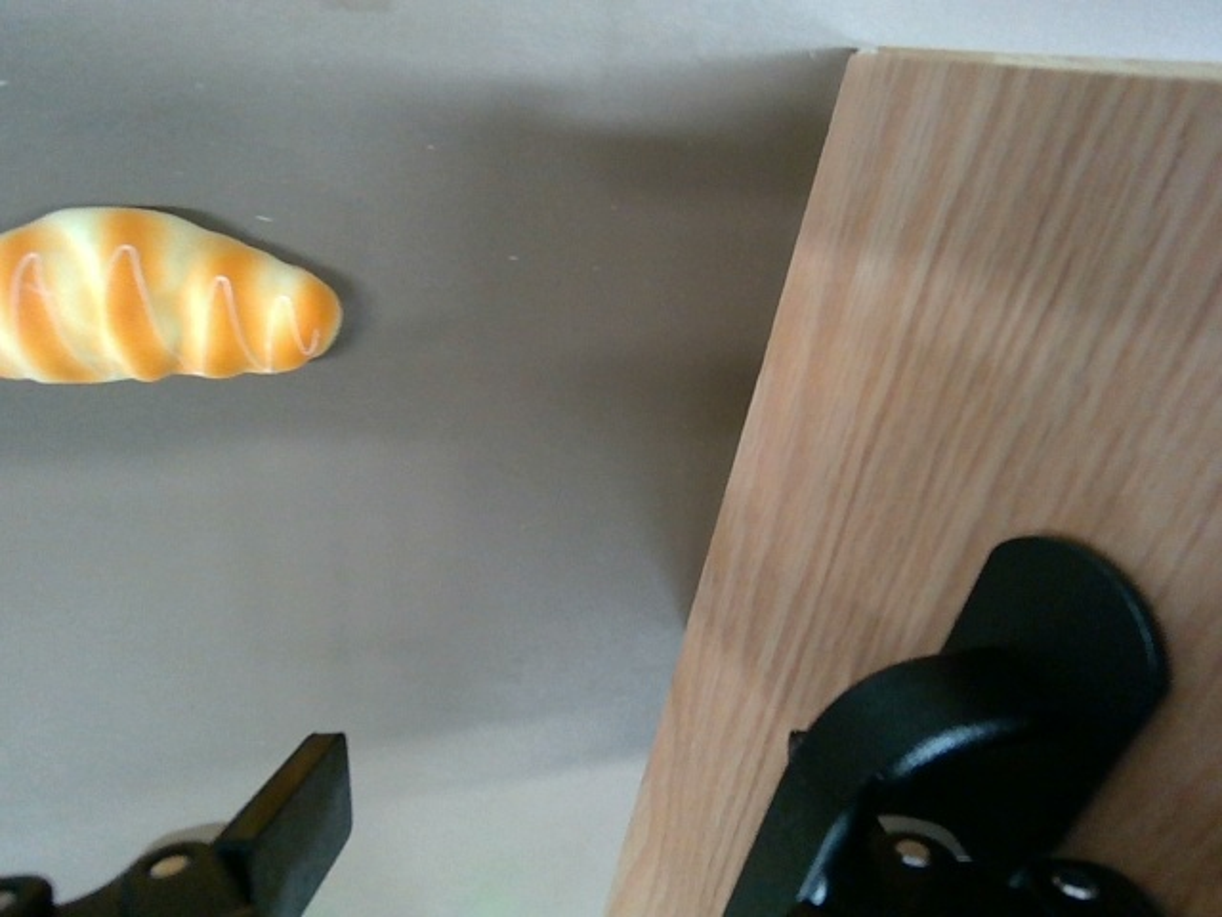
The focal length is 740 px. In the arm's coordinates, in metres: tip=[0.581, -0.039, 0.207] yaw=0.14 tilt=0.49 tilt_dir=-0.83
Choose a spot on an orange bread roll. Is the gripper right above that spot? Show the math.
Orange bread roll: pixel (121, 291)
Where the gripper would land: (451, 351)
Offset right in the image: about -0.108 m
Offset up in the image: about 0.052 m
Image right, in the arm's axes = (cos(yaw), sin(yaw)) = (cos(0.14), sin(0.14)) = (0.990, 0.140)
Image up, in the arm's axes = (-sin(yaw), cos(yaw)) = (-0.140, 0.990)
Move = offset right * image right + offset up * image up = -0.108 * (0.990, 0.140) + 0.052 * (-0.140, 0.990) = (-0.114, 0.036) m
Goal = tip + move = (0.581, -0.039) + (-0.114, 0.036) = (0.467, -0.003) m
Distance to move = sqrt((-0.114)^2 + 0.036^2) = 0.120 m
Lined up (within 0.02 m)? 0.120 >= 0.02, so no
